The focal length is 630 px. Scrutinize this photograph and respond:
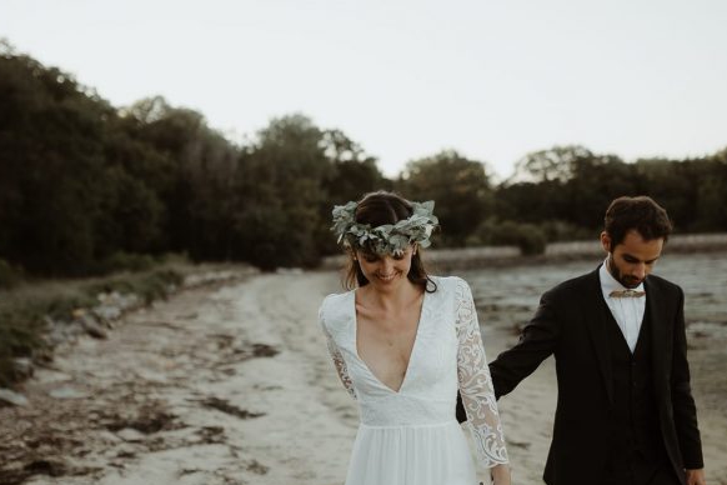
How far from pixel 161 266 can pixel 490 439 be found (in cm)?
2666

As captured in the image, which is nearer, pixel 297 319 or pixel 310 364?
pixel 310 364

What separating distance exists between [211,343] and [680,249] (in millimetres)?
52850

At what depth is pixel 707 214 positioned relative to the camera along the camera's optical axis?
210 feet

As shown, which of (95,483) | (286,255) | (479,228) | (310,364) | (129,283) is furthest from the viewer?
(479,228)

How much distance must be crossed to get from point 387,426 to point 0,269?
64.7 ft

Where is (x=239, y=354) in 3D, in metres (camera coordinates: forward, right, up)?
(11.07, -2.16, -1.96)

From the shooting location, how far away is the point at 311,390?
844 cm

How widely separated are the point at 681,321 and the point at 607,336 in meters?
0.37

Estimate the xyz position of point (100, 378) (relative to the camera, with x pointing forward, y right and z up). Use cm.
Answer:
(886, -364, -189)

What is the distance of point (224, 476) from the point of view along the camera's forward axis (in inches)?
209

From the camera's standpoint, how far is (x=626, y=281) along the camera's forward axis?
2.55 meters

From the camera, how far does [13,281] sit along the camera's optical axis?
18761 millimetres

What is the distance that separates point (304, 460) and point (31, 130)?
2226cm

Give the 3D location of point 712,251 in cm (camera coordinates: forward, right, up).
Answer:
(5135, 2901, -78)

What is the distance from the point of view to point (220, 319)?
1576 centimetres

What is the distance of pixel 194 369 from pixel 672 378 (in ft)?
26.9

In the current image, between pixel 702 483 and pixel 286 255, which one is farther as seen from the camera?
pixel 286 255

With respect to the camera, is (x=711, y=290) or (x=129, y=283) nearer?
(x=129, y=283)

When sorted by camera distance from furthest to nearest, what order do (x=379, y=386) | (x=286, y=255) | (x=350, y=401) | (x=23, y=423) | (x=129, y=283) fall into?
(x=286, y=255)
(x=129, y=283)
(x=350, y=401)
(x=23, y=423)
(x=379, y=386)

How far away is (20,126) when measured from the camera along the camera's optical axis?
23.5 m

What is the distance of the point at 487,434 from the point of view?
89.4 inches

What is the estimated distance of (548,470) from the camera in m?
2.72
